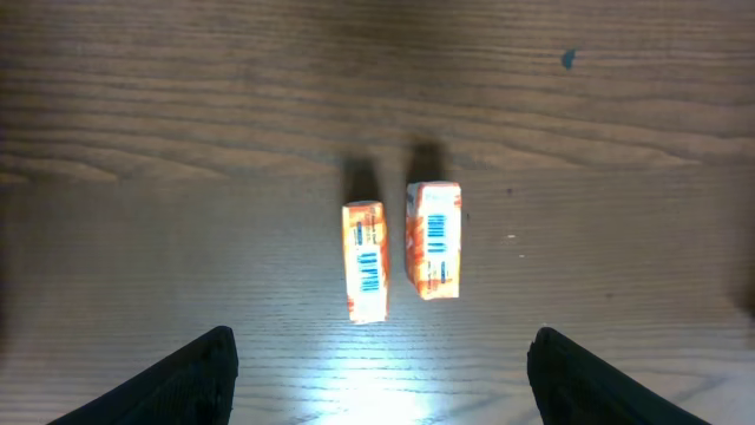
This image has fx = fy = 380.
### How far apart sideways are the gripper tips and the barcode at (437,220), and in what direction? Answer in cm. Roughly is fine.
4 cm to the right, more or less.

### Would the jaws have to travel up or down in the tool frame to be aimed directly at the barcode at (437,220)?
It's down in the gripper's frame.

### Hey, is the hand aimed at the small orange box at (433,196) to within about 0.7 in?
Nope

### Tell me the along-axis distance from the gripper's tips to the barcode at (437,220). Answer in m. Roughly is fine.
Looks like 0.14 m.

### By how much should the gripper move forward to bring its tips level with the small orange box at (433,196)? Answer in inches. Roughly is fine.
About 6 in.

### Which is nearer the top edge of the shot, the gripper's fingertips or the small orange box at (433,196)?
The small orange box at (433,196) is nearer the top of the shot than the gripper's fingertips.

